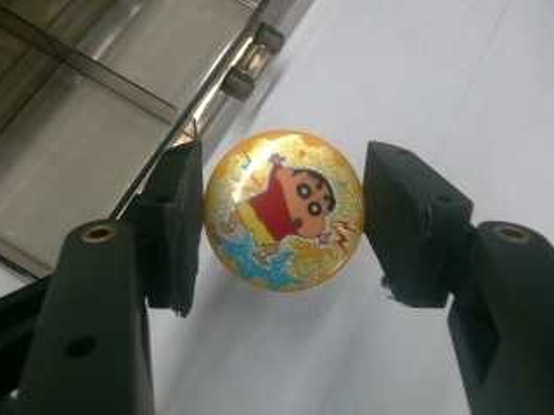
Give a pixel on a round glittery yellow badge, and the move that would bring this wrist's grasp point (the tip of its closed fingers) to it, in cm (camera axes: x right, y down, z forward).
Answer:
(284,210), offset (0.2, 0.5, -1.5)

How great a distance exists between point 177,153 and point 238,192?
0.021 metres

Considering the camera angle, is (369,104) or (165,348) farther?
(369,104)

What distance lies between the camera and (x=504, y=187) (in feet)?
0.556

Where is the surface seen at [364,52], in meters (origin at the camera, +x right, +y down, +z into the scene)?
(0.041, -0.073, 0.178)

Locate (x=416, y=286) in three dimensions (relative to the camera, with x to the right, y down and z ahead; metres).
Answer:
(0.030, 0.017, 0.081)

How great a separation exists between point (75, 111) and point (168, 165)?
87 mm

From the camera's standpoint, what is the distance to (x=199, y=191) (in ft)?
0.327

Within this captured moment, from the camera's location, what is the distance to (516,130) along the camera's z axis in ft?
0.587

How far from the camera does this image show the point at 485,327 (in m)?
0.071

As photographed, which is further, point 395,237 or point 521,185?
point 521,185

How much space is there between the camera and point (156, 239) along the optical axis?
7.6cm

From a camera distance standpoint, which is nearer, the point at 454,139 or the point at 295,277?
the point at 295,277

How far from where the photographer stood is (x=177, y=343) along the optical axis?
5.27 inches

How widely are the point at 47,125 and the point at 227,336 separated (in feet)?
0.365

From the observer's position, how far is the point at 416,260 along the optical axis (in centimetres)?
7.9

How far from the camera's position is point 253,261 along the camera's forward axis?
0.304 feet

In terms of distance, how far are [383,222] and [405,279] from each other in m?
0.016
